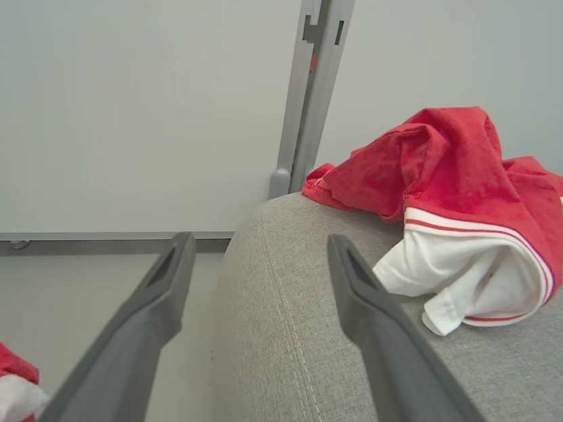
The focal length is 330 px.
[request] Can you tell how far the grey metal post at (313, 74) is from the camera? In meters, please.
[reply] 0.612m
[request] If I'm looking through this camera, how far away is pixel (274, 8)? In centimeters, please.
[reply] 54.1cm
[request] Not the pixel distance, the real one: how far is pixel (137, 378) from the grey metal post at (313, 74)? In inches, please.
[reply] 24.3in
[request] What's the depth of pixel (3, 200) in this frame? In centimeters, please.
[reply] 59.7cm
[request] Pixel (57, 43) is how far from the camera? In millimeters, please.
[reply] 496mm
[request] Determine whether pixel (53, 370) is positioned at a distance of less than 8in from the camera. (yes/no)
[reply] No
